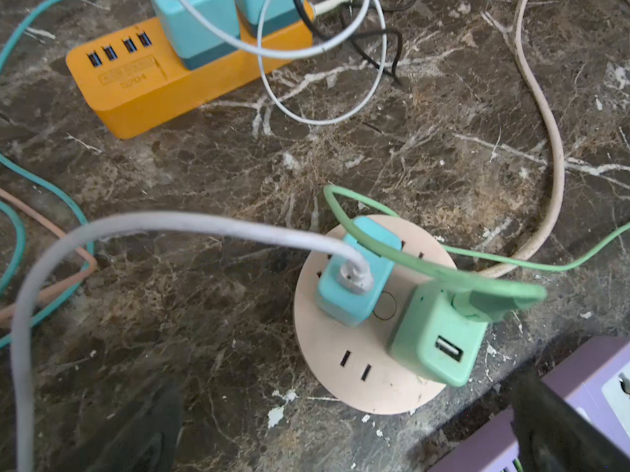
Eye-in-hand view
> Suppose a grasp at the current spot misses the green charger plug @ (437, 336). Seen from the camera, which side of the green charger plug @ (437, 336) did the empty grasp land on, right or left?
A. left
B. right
A.
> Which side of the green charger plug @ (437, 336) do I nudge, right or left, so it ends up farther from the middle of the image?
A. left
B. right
A.
